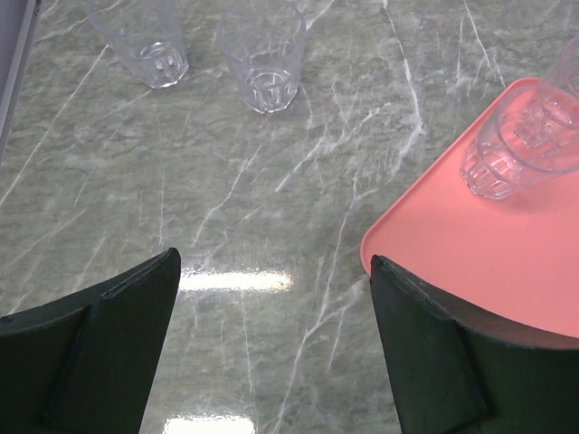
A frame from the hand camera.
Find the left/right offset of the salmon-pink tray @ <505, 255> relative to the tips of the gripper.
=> 22.1 cm to the right
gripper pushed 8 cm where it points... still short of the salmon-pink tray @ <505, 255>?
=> yes
